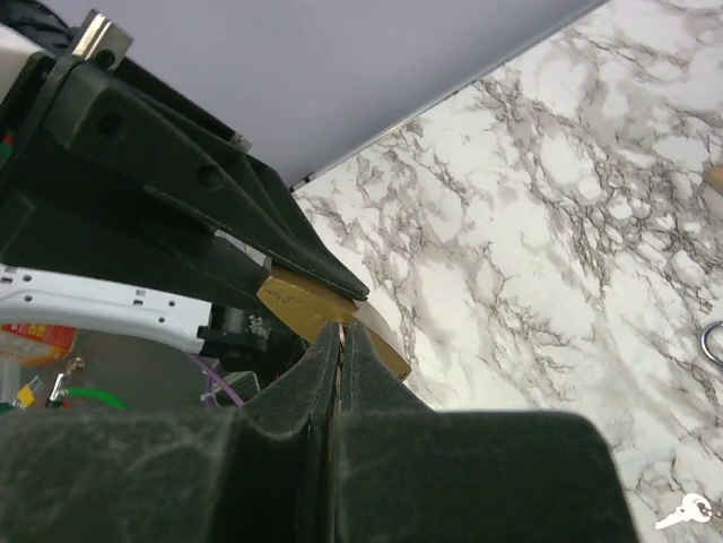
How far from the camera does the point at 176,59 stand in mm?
530

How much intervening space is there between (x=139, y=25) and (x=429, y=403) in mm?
526

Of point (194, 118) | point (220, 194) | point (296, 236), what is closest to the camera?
point (220, 194)

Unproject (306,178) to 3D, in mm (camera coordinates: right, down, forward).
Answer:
(-93, -154, 717)

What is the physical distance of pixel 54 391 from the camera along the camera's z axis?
0.664m

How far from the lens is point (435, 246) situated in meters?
0.559

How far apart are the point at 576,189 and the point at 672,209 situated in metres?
0.099

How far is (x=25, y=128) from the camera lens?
0.120m

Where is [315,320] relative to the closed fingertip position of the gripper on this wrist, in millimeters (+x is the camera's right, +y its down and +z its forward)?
(-11, -3, 11)

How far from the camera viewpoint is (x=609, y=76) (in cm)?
57.1

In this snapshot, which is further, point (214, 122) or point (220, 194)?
point (214, 122)

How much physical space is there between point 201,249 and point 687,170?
53.4 cm

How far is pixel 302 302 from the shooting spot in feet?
0.517

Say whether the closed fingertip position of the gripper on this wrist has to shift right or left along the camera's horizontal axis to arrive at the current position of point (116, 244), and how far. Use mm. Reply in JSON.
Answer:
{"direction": "left", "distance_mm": 73}

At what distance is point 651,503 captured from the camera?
0.373m

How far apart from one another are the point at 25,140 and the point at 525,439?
144mm

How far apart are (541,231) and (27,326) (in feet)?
2.403

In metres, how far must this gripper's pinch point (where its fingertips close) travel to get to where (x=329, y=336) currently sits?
0.023

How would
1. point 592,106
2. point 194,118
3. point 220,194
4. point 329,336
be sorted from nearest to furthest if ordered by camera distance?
point 329,336 → point 220,194 → point 194,118 → point 592,106

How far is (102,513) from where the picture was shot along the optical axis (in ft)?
0.097

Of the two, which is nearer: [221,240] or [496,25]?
[221,240]

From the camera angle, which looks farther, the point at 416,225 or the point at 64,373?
the point at 64,373

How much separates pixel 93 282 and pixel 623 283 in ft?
1.690

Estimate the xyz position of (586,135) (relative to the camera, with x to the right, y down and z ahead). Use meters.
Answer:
(0.276, -0.172, 0.547)

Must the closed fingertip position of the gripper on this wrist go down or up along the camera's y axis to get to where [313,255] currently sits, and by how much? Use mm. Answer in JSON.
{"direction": "up", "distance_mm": 27}

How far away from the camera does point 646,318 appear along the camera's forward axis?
0.435m

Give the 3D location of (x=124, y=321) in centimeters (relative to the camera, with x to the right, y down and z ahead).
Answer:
(-21.6, 4.3, 39.7)
